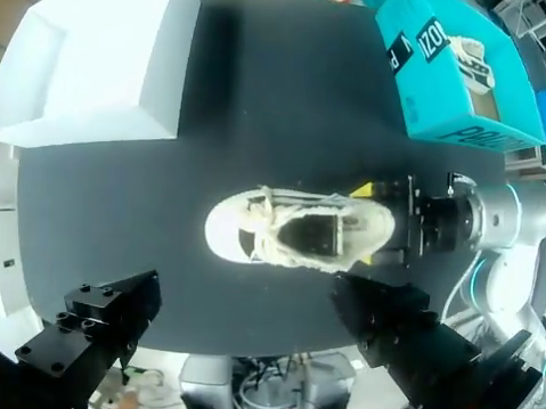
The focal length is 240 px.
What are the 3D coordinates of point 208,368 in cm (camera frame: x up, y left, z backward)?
(-75.5, 26.9, -88.3)

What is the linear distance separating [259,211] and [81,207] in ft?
1.017

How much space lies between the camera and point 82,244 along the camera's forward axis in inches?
12.47

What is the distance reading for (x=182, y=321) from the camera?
33.9 cm

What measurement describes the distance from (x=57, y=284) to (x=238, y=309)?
0.365m

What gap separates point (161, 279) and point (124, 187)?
15.7 cm

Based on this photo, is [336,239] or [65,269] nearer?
[336,239]

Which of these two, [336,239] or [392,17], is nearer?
[336,239]

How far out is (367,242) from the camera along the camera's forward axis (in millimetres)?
331

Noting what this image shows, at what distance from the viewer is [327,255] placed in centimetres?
27.9

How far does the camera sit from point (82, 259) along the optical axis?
317 millimetres

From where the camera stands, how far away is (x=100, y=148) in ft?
1.037

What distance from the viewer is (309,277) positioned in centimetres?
35.8

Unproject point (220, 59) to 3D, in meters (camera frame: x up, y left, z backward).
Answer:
(0.238, 0.081, -0.337)

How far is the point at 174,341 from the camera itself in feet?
1.110

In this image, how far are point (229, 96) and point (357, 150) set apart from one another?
8.60 inches

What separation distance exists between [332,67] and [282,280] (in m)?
0.359

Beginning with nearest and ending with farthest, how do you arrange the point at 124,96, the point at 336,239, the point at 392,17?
the point at 124,96, the point at 336,239, the point at 392,17

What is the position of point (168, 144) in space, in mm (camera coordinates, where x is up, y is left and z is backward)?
(91, 157, -331)

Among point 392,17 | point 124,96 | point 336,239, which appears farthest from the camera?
point 392,17

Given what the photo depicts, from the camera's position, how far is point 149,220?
0.331 metres

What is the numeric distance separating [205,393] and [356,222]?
0.974 m
